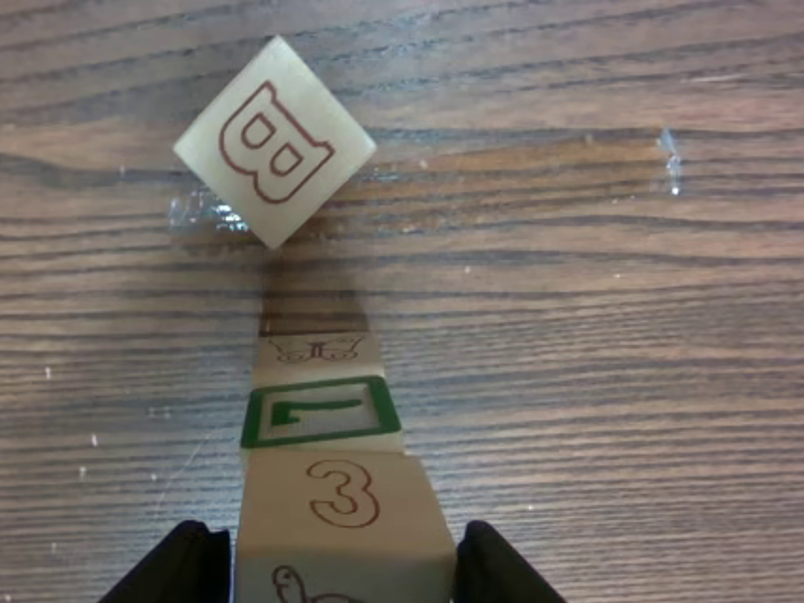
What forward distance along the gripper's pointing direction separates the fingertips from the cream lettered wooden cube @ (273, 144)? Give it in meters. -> 0.05
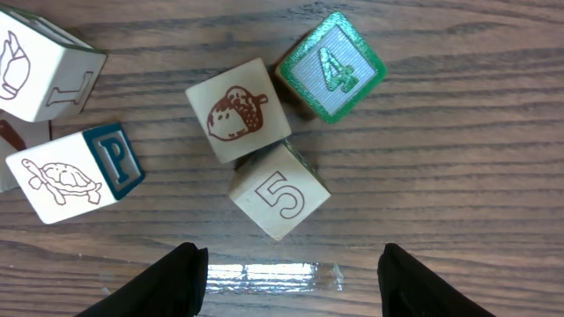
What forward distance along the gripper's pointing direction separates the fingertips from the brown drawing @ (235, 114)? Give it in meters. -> 0.03
